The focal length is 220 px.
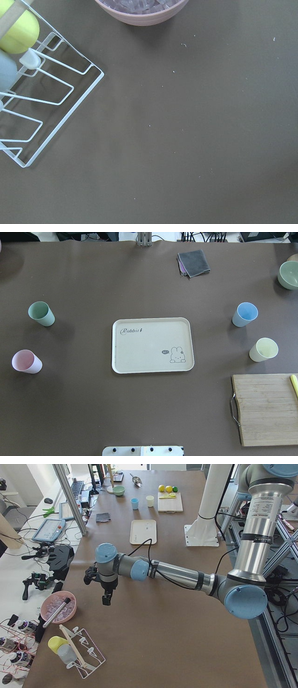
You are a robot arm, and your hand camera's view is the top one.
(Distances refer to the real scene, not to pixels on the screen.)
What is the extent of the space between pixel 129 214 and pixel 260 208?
227mm

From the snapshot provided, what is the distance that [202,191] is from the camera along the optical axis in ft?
1.248

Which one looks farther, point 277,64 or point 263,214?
point 277,64

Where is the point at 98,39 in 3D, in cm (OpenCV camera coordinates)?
(-9.7, -14.2, 41.8)

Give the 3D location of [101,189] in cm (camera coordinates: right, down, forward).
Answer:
(-8.5, 13.8, 39.1)

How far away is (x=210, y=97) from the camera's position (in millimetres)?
396

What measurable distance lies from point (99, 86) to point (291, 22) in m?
0.377

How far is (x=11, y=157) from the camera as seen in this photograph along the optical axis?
39.4 cm

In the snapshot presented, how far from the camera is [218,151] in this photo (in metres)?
0.386

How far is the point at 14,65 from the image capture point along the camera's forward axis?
342 mm

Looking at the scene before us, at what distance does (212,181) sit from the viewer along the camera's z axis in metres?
0.381

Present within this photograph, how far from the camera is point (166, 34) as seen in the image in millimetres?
412

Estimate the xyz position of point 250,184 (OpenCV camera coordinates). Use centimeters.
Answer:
(17.6, 12.4, 37.7)

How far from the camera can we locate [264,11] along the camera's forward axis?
406mm

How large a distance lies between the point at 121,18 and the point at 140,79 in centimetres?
11.3

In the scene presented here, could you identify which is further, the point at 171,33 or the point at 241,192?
the point at 171,33

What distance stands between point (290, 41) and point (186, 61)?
0.634 feet

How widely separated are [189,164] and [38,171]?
277 mm

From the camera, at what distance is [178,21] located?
41.3 cm

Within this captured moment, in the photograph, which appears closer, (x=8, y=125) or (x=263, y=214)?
(x=263, y=214)

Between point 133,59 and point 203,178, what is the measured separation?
0.253 metres
